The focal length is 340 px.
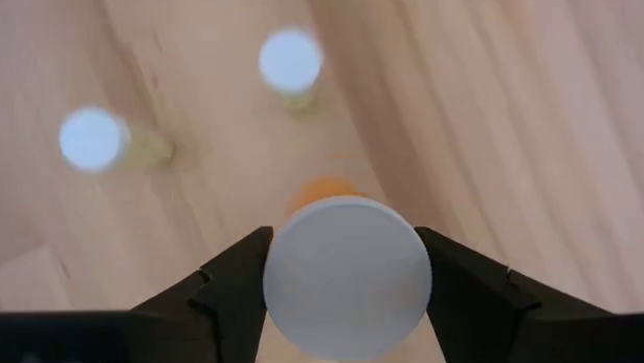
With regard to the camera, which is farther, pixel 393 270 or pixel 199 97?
pixel 199 97

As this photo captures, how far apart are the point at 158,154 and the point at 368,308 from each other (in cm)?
15.1

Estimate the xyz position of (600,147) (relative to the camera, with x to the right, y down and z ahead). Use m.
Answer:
(0.167, -0.020, 0.204)

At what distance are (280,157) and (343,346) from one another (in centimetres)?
13.2

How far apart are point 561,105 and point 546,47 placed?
3.6 cm

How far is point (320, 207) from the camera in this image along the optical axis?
8.3cm

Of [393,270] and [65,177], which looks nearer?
[393,270]

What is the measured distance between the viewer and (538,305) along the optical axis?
0.06 meters

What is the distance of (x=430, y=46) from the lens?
20.1cm

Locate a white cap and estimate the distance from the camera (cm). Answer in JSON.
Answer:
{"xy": [347, 276], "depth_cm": 8.4}

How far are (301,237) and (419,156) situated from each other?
13.8 cm

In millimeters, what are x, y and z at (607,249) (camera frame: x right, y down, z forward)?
(172, 41, 205)

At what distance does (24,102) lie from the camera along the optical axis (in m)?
0.20

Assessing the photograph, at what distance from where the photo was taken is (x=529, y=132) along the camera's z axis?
0.666 feet

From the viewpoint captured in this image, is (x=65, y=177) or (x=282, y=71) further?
(x=65, y=177)

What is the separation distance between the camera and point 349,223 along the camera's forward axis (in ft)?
0.27

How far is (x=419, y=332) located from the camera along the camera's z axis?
0.20 metres

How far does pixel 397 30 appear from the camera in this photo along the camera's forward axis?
201 mm
